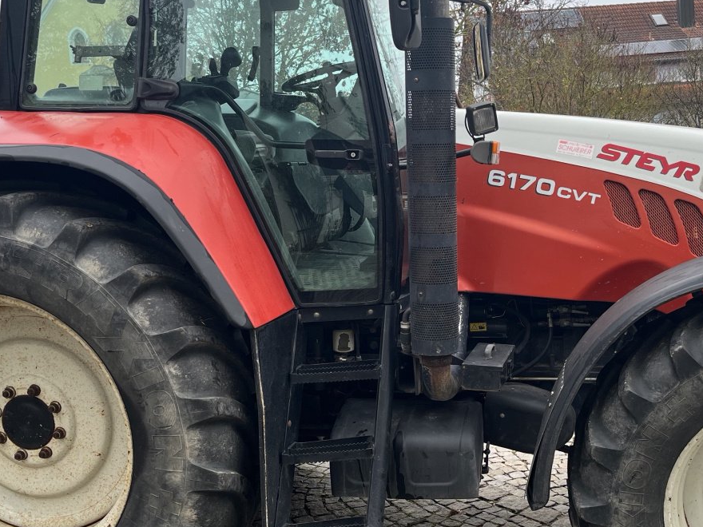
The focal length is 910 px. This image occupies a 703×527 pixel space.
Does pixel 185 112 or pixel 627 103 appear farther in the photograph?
pixel 627 103

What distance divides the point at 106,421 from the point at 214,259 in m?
0.69

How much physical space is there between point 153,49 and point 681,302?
1.98 metres

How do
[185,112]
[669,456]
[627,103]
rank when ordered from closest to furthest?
[669,456] → [185,112] → [627,103]

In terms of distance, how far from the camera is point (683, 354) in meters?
2.51

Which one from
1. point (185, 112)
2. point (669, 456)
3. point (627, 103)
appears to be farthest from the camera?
point (627, 103)

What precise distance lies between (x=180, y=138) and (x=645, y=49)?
18.1 meters

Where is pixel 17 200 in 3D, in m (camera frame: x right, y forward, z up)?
(-1.00, 2.82, 0.19)

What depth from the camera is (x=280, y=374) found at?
9.63 feet

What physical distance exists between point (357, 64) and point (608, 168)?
3.06ft

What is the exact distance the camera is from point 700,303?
9.10ft

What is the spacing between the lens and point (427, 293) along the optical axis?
9.39 ft

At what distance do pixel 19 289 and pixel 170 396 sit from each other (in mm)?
562

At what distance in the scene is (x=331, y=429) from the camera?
10.7 ft

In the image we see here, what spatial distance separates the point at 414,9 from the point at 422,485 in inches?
59.4

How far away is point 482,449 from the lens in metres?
3.17

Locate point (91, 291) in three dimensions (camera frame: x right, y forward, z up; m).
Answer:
(-0.76, 2.72, -0.08)

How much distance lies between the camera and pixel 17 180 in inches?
117

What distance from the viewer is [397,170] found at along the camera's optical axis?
10.3 ft

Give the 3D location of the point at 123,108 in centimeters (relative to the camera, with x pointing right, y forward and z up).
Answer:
(-75, 308, 51)

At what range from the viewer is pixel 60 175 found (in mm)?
2959

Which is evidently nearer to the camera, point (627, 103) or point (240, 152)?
point (240, 152)
